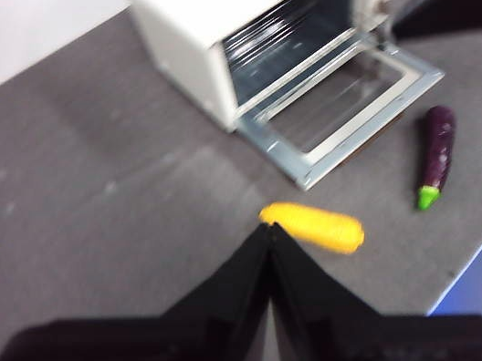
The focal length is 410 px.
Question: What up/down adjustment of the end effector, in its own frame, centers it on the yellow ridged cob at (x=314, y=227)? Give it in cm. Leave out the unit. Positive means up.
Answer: -19.8

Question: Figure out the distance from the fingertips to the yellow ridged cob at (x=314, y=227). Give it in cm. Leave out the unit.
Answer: 40.4

